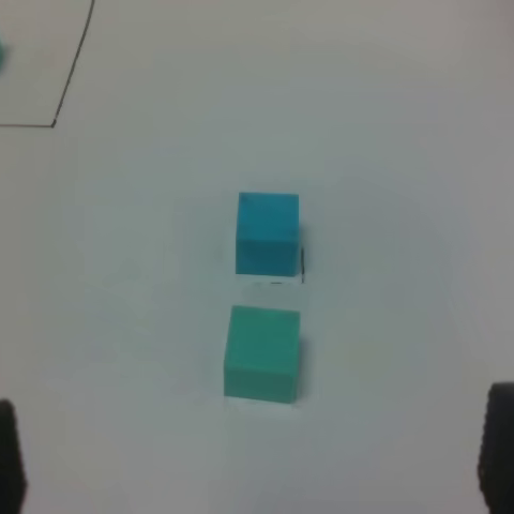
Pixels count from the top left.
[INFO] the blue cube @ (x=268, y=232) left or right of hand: Right.
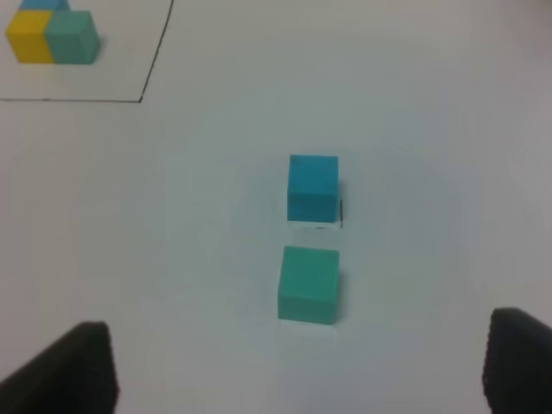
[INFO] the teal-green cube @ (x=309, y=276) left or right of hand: Right.
